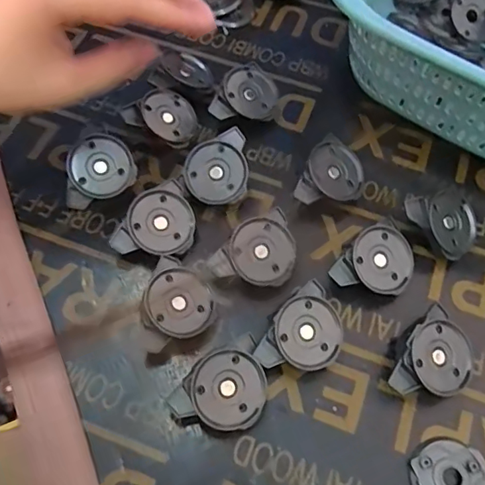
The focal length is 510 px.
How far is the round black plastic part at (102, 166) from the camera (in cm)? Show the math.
Endpoints: (86, 136), (86, 208)
Physical span: about 4.9 cm
Apparent span = 208 - 136 = 72 px
Depth = focal length * physical span / apparent span = 510 * 4.9 / 72 = 34.7 cm
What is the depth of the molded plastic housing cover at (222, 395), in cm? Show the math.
Endpoints: (166, 398), (266, 398)
Physical span: about 5.6 cm
Apparent span = 266 - 166 = 100 px
Depth = focal length * physical span / apparent span = 510 * 5.6 / 100 = 28.6 cm
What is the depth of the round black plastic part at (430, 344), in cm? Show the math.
Endpoints: (437, 303), (437, 396)
Physical span: about 5.5 cm
Apparent span = 396 - 303 = 93 px
Depth = focal length * physical span / apparent span = 510 * 5.5 / 93 = 30.2 cm
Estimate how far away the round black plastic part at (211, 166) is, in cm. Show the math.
Endpoints: (231, 127), (231, 203)
Physical span: about 5.2 cm
Apparent span = 203 - 127 = 76 px
Depth = focal length * physical span / apparent span = 510 * 5.2 / 76 = 34.9 cm
